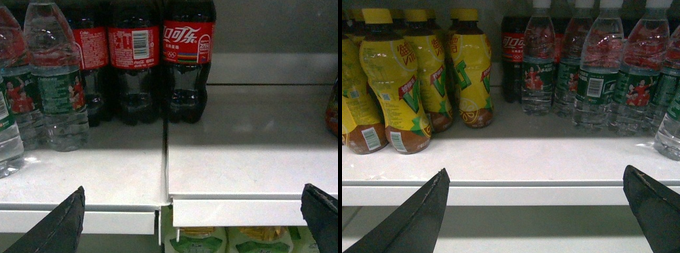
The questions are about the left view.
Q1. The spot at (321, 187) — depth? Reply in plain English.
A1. The camera is separated from the spot at (321, 187) by 31.0 centimeters.

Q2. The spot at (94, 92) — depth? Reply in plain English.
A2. The camera is separated from the spot at (94, 92) by 42.0 centimeters.

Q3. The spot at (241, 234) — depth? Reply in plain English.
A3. The camera is separated from the spot at (241, 234) by 39.0 centimeters.

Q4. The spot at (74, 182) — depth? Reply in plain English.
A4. The camera is separated from the spot at (74, 182) by 32.7 centimeters.

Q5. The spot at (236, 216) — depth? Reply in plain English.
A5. The camera is separated from the spot at (236, 216) by 29.4 centimeters.

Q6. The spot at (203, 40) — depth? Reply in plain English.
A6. The camera is separated from the spot at (203, 40) by 39.0 centimeters.

